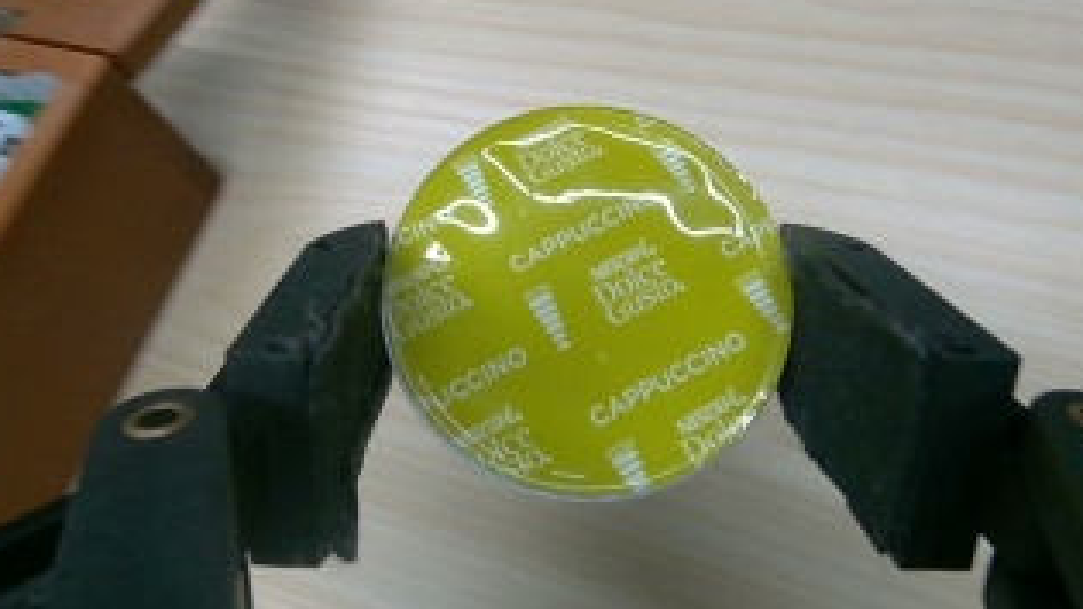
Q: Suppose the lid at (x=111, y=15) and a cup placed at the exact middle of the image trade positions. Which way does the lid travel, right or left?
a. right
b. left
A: a
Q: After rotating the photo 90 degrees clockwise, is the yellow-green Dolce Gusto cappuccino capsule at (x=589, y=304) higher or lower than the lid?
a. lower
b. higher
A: a
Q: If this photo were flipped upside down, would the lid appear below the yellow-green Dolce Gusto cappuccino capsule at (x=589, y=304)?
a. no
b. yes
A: b
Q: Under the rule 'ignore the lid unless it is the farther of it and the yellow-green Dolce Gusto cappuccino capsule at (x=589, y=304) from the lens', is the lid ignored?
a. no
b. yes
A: a
